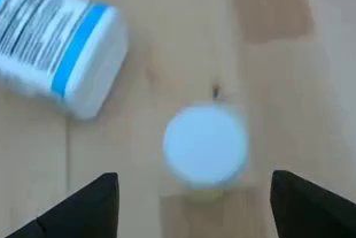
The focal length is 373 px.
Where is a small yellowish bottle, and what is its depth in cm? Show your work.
Location: (204, 148)
Edge pixels: (163, 146), (247, 146)
Size in pixels = 247 - 163 = 84 px
True size ≈ 2.6 cm
Depth = focal length * true size / size in pixels = 373 * 2.6 / 84 = 11.5 cm
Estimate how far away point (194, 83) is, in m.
0.190
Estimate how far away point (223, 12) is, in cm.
20.3
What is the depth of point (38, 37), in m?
0.162
